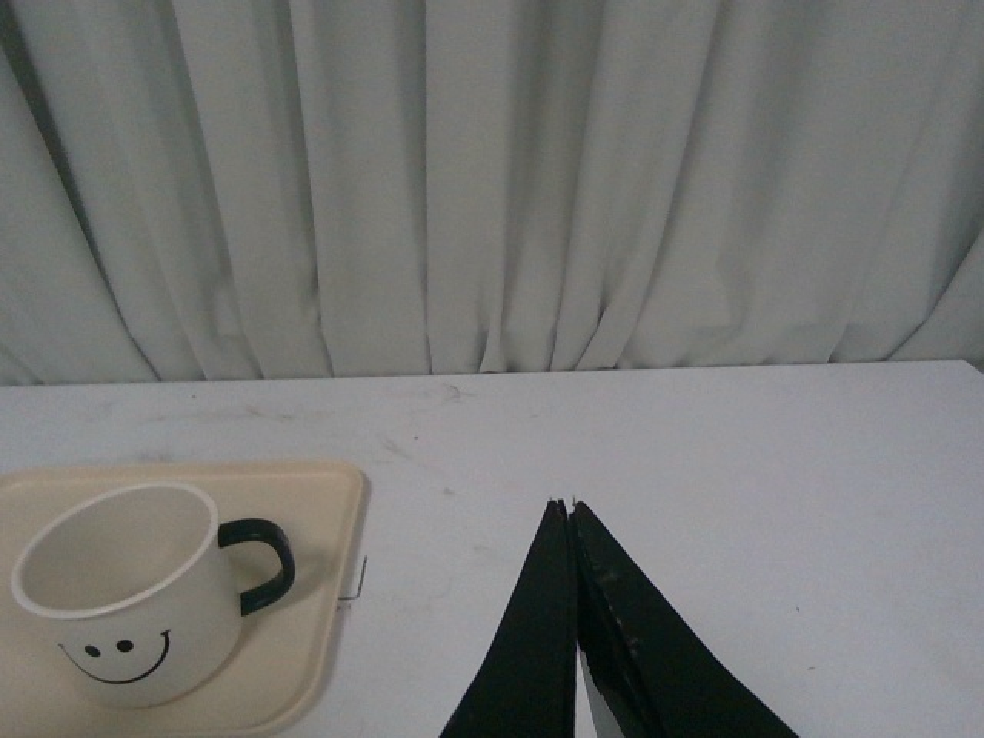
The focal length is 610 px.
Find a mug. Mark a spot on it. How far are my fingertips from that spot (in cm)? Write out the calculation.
Where the fingertips would meet: at (540, 513), depth ≈ 10.0 cm
Mug: at (125, 580), depth ≈ 35.0 cm
Ahead = object depth - fingertip depth = 35.0 - 10.0 = 25.0 cm
Right of the fingertips ≈ -22.0 cm
Down from the fingertips ≈ 9.5 cm
Straight-line distance = sqrt(ahead^2 + right^2 + down^2) = sqrt(25.0^2 + (-22.0)^2 + 9.5^2) = 34.6 cm
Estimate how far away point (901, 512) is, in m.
0.465
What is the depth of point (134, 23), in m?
0.418
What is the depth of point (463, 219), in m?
0.514
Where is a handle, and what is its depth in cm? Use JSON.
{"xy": [251, 529], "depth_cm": 34.8}
